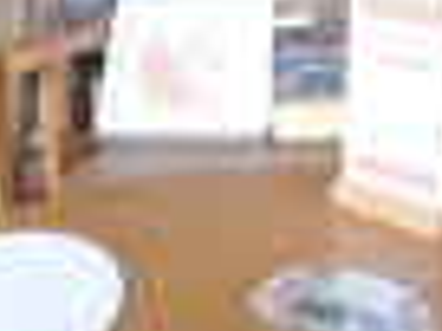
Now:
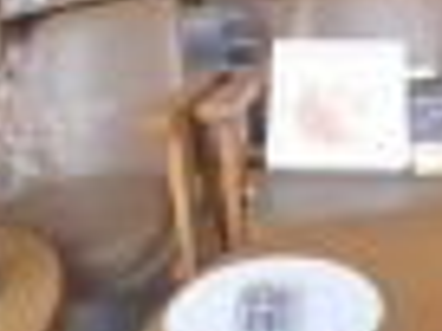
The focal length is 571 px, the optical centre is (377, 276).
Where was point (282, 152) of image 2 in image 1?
[119, 116]
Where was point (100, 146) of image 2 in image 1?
out of view
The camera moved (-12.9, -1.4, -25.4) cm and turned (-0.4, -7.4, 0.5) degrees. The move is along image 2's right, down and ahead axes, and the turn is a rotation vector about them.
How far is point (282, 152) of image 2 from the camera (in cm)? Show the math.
In image 1: (119, 116)
Lens distortion: too large to triangulate
Depth by eye ≈ 118.1 cm
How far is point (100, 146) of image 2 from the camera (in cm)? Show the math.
In image 1: out of view, so can't triangulate
Depth by eye ≈ 124.1 cm
